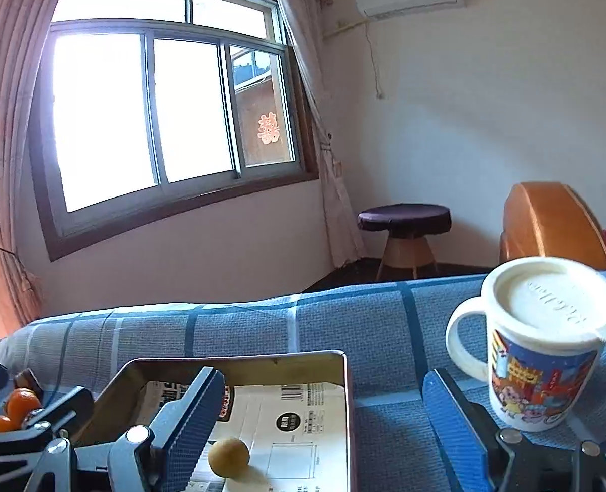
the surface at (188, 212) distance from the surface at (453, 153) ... 1.8 m.
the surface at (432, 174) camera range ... 2.1 m.
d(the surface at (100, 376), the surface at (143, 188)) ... 1.2 m.
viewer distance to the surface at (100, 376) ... 0.3 m.
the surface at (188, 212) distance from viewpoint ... 1.4 m.
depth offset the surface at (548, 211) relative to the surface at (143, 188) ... -0.5 m.
